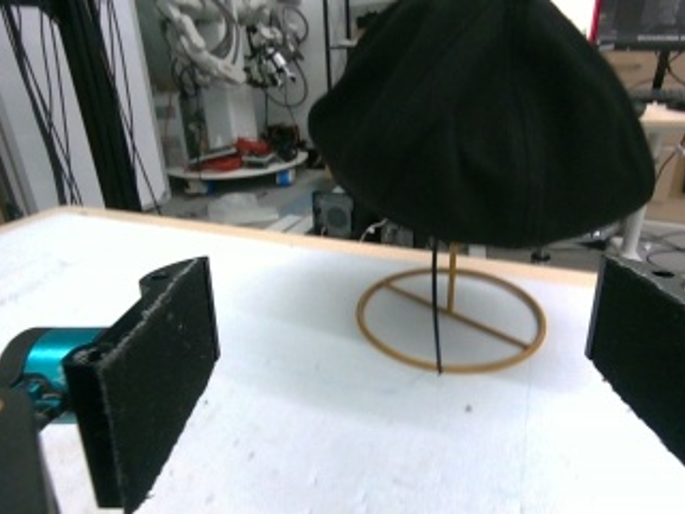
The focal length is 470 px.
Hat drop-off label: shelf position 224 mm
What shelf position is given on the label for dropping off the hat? The label gives a shelf position of 224 mm.
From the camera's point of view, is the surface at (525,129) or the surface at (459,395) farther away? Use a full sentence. Ranking the surface at (459,395) and the surface at (525,129) by depth, the farther comes out as the surface at (459,395).
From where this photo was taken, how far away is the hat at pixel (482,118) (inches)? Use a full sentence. The camera is separated from the hat at pixel (482,118) by 10 inches.
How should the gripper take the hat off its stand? Grip the soft fabric gently from both sides and lift it straight up so the stand doesn't tip over.
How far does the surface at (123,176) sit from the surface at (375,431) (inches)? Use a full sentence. The direct distance between the surface at (375,431) and the surface at (123,176) works out to 55 inches.
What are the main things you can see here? Black hat, wire stand, white table, gripper fingers, robot arm
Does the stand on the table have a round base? Yes, its base is a ring with a bar across it.
